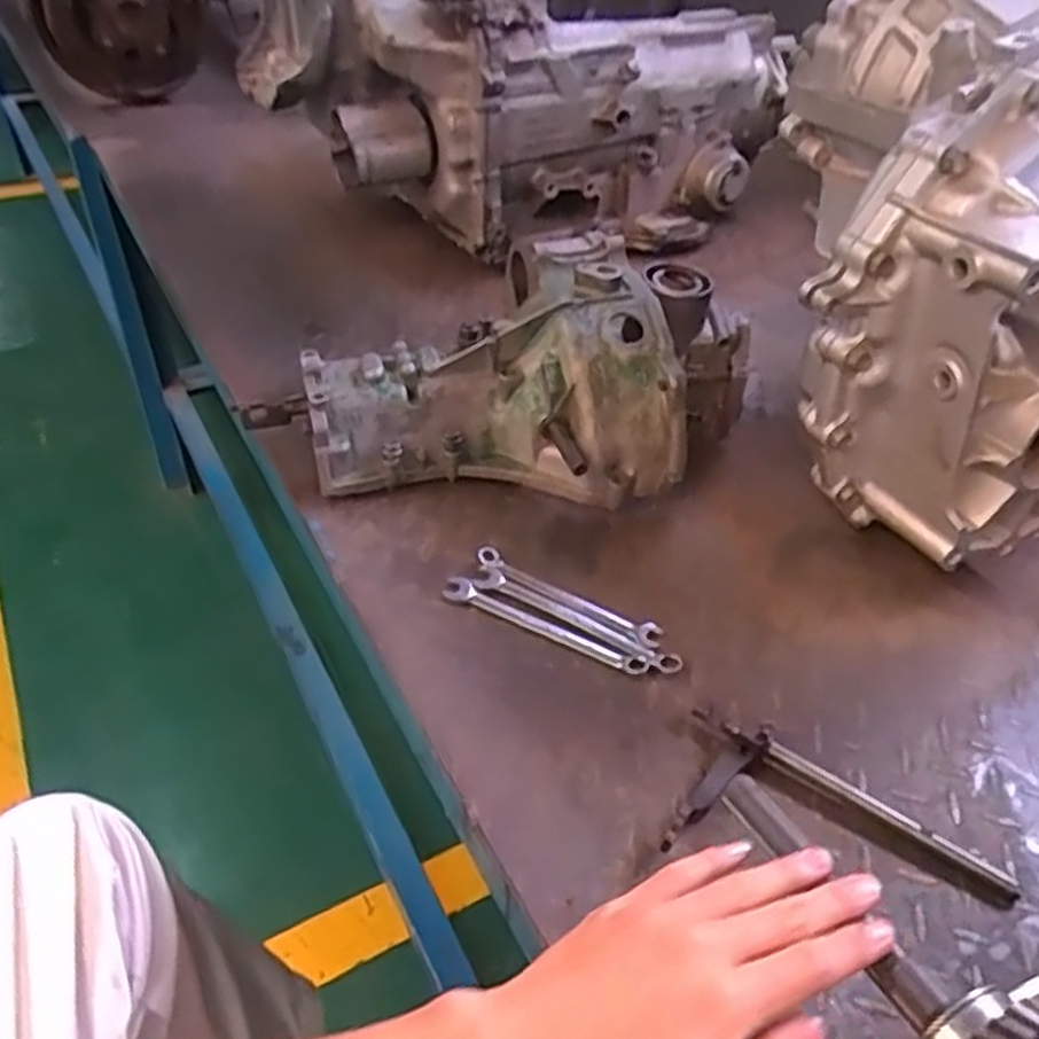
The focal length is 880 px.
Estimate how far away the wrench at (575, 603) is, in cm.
67.0
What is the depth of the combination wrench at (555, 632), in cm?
63.8
